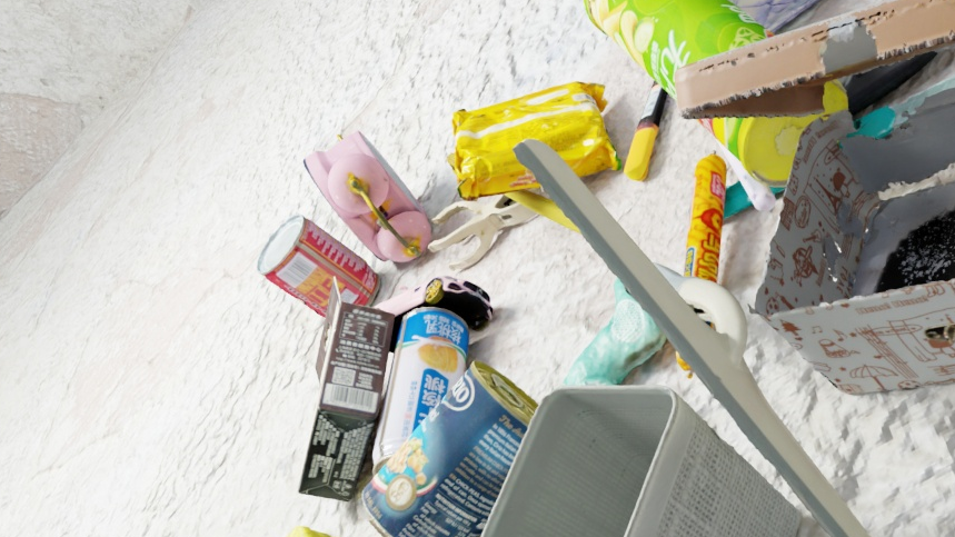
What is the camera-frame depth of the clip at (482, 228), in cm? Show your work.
Edges: (432, 252), (506, 195)
Actual size across the line of sight ~ 7.8 cm
Size in pixels = sqrt((506 - 432)**2 + (252 - 195)**2) = 93 px
Focal length ~ 1020 px
Depth = focal length * actual size / size in pixels = 1020 * 7.8 / 93 = 85.5 cm
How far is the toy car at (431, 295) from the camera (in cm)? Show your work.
Edges: (377, 308), (490, 297)
Actual size across the line of sight ~ 8.9 cm
Size in pixels = sqrt((490 - 377)**2 + (308 - 297)**2) = 114 px
Depth = focal length * actual size / size in pixels = 1020 * 8.9 / 114 = 79.6 cm
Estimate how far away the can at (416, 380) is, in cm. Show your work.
Edges: (413, 310), (376, 472)
Actual size across the line of sight ~ 11.9 cm
Size in pixels = sqrt((413 - 376)**2 + (472 - 310)**2) = 166 px
Depth = focal length * actual size / size in pixels = 1020 * 11.9 / 166 = 73.1 cm
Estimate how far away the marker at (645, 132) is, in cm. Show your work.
Edges: (656, 84), (633, 180)
Actual size across the line of sight ~ 7.5 cm
Size in pixels = sqrt((656 - 633)**2 + (180 - 84)**2) = 99 px
Depth = focal length * actual size / size in pixels = 1020 * 7.5 / 99 = 77.3 cm
